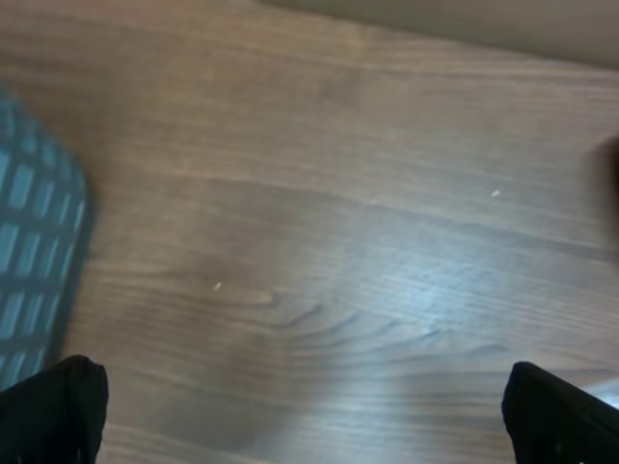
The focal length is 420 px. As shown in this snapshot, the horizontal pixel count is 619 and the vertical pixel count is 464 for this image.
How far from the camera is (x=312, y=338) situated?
32.7 cm

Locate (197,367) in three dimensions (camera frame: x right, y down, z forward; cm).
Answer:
(-8.6, 10.5, 32.1)

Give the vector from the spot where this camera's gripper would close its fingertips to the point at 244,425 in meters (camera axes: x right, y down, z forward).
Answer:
(-0.046, 0.112, 0.218)

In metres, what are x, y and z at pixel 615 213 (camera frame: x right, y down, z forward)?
(0.254, -0.015, 0.349)

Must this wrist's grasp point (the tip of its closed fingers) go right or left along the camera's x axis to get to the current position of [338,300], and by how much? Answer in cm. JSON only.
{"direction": "right", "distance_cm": 2.6}

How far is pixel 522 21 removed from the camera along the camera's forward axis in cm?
35.2

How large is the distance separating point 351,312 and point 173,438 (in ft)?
0.542

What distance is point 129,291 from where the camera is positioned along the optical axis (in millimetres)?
333

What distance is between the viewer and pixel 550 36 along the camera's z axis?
35.9 cm

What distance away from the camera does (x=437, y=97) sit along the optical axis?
370mm

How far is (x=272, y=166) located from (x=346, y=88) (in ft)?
0.319

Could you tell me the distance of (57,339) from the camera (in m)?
0.310

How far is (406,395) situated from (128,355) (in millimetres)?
217

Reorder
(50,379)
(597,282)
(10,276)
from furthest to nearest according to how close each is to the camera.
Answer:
(597,282) → (10,276) → (50,379)

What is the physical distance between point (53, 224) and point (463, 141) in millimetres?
321

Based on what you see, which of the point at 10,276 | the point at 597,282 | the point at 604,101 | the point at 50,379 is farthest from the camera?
the point at 604,101

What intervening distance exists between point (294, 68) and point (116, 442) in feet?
1.112

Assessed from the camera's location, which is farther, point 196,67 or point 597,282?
point 196,67

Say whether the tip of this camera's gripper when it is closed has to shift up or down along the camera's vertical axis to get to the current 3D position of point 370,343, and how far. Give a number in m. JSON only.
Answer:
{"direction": "down", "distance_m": 0.053}

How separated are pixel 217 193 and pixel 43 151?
0.133 meters

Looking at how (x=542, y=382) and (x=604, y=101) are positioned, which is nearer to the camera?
(x=542, y=382)

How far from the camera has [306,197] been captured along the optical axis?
350 millimetres

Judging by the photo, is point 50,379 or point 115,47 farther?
point 115,47

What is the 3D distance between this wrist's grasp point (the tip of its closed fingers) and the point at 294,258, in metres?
0.245

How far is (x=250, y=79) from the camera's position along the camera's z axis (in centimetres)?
37.2

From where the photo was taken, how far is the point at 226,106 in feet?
1.204

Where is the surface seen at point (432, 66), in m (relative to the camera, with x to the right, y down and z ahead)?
(0.110, -0.148, 0.376)
